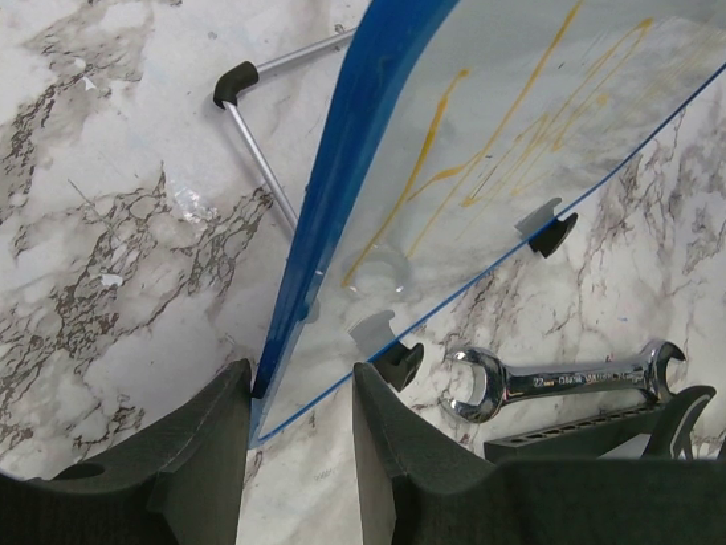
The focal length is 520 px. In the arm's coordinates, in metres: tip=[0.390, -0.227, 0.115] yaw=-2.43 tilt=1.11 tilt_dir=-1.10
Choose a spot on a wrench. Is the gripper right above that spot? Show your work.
Wrench: at (504, 385)
Where the gripper would land: (219, 385)
Gap right in the picture ≈ 0.164 m
Gap up in the picture ≈ 0.001 m
Picture right, in the arm's axes = (cos(yaw), sin(yaw)) = (cos(-2.43), sin(-2.43)) = (-0.757, -0.653)
Picture up, in the arm's axes = (-sin(yaw), cos(yaw)) = (0.653, -0.757)
Move = gap right * picture right + gap up * picture up = 0.164 * (-0.757, -0.653) + 0.001 * (0.653, -0.757) = (-0.123, -0.108) m
New position = tip + move = (0.390, -0.227) + (-0.123, -0.108) = (0.267, -0.335) m
Length of the move = sqrt((-0.123)^2 + (-0.108)^2) = 0.164 m
Lined up (within 0.02 m)? 0.164 >= 0.02, so no
